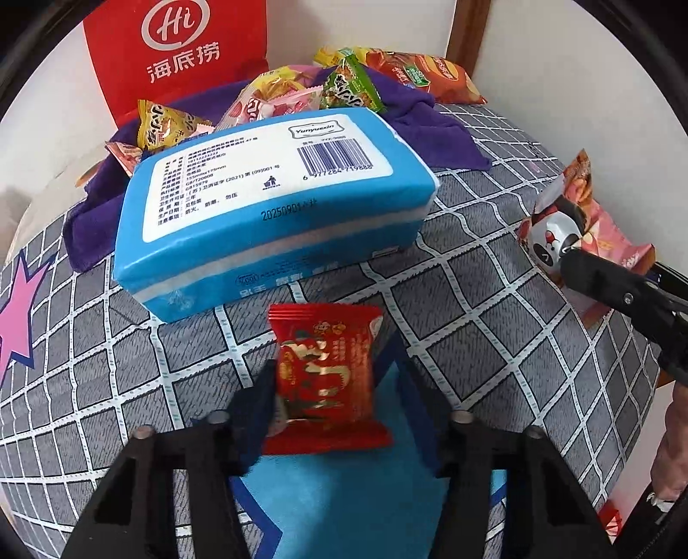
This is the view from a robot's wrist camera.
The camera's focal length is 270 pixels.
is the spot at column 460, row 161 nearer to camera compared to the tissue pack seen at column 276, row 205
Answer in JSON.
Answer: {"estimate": false}
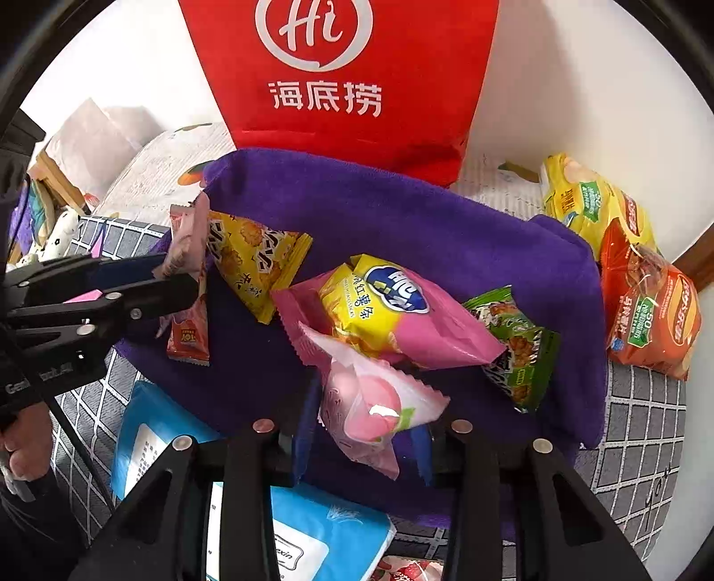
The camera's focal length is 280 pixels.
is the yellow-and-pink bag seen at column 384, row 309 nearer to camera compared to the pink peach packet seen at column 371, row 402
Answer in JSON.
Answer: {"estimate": false}
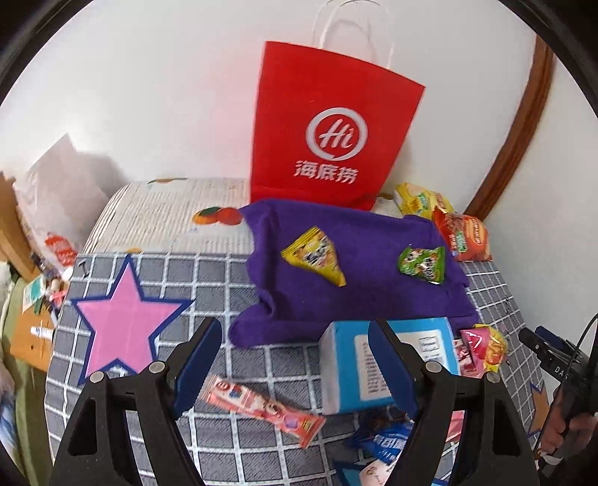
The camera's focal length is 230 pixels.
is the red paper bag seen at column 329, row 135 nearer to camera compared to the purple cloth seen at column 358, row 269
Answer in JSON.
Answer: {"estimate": true}
